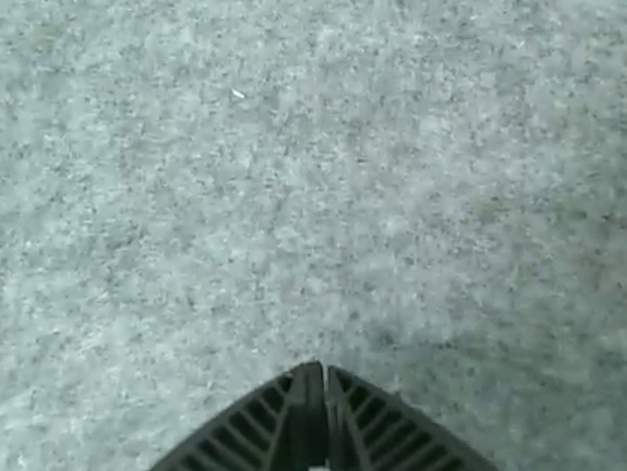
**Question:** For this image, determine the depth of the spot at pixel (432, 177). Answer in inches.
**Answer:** 6.5 in.

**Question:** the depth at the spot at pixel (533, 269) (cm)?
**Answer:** 15.5 cm.

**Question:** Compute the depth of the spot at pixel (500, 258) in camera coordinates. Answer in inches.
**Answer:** 6.2 in.

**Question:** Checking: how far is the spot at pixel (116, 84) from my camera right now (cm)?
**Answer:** 18.7 cm.

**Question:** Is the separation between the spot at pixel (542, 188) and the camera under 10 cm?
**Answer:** No.

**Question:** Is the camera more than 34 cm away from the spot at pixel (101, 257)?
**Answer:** No.

